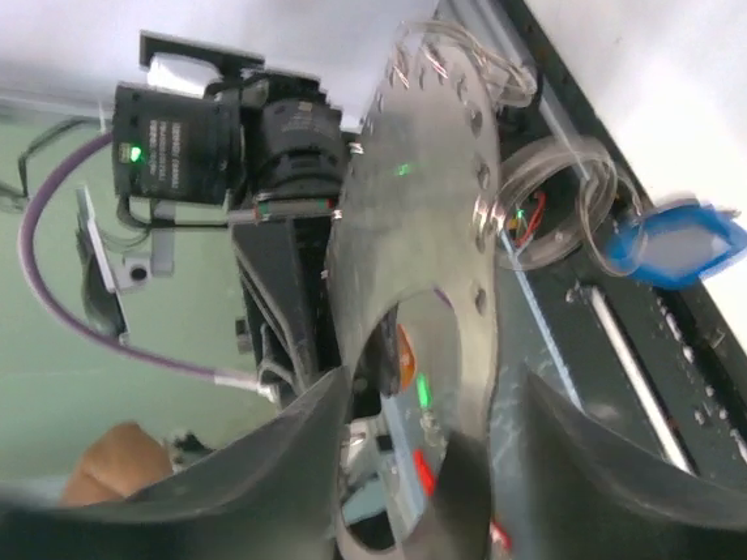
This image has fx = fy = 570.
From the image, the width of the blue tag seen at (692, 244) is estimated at 0.057 m.
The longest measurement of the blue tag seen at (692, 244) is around 0.097 m.
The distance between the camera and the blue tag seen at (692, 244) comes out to 0.389 m.
